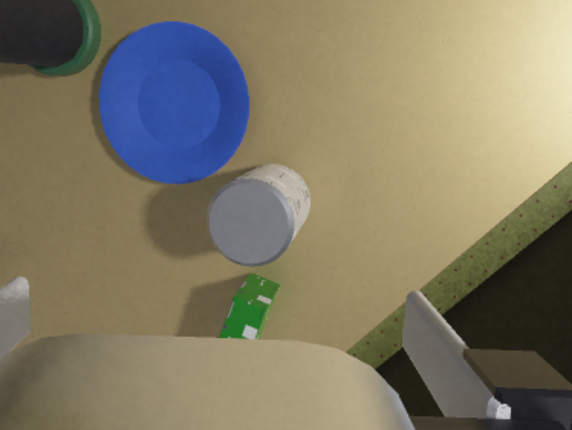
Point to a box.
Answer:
(250, 308)

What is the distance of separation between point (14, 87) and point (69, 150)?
0.291ft

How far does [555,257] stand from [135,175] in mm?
993

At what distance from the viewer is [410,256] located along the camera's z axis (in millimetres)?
540

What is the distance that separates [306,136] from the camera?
0.534m

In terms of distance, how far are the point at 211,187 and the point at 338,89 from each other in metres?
0.158

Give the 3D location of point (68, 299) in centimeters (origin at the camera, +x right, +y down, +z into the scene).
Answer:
(-24.7, 9.5, 61.5)

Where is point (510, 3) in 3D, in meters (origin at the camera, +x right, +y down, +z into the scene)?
(0.191, -0.180, 0.483)

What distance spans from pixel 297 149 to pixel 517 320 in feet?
2.622

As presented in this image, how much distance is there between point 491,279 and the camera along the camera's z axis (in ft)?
4.585

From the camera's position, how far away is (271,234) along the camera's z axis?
17.49 inches

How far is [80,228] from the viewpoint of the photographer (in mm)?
595

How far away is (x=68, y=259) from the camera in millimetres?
605

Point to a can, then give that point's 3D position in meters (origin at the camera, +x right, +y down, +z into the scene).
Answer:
(257,215), at (-0.023, 0.000, 0.443)

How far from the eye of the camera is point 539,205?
1369 mm

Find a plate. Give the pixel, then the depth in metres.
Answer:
(173, 103), 0.545 metres

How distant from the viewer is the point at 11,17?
0.415 m
